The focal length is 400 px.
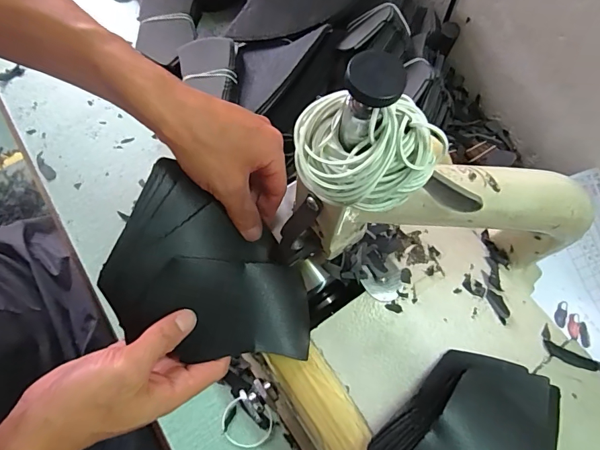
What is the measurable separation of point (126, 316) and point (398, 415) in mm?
217

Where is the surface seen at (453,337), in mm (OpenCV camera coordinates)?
(127, 93, 332)

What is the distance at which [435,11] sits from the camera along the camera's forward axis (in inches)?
20.69

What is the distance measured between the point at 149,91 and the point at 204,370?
0.201m

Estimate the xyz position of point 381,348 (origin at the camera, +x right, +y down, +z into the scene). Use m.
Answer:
(0.066, 0.100, 0.326)

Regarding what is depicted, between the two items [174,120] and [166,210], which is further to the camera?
[166,210]

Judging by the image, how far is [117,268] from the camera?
0.990 feet

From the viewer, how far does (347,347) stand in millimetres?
326

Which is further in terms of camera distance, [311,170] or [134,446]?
[134,446]

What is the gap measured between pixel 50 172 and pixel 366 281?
428 millimetres

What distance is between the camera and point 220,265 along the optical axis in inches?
12.54

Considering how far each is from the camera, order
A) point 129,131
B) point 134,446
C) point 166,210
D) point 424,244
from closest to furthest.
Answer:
point 166,210, point 424,244, point 134,446, point 129,131

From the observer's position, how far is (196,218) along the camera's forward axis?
317mm

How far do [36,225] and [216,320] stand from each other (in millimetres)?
368

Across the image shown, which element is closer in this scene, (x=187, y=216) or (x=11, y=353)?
(x=187, y=216)

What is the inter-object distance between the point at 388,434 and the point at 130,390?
0.602ft

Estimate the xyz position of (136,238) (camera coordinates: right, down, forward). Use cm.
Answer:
(-12.3, 1.0, 30.5)

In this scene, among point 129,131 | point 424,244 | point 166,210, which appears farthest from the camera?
point 129,131

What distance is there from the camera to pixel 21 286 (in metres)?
0.458

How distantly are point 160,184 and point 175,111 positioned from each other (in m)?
0.065

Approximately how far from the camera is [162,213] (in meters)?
0.309

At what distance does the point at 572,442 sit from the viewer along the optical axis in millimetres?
309

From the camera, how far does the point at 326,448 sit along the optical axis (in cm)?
31.4
